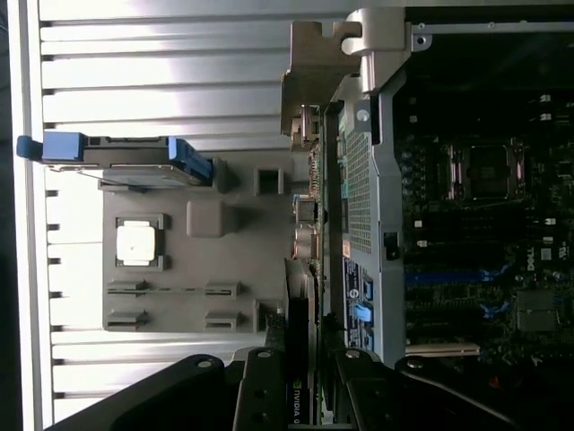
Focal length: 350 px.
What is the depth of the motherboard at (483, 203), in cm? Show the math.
Physical size: about 30.2 cm
Edge pixels: (483, 92), (483, 361)
Size in pixels = 361 - 92 = 269 px
Depth = focal length * physical size / size in pixels = 350 * 30.2 / 269 = 39.3 cm
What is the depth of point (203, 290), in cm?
38.6
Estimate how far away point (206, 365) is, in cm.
9.8
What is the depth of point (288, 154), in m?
0.41
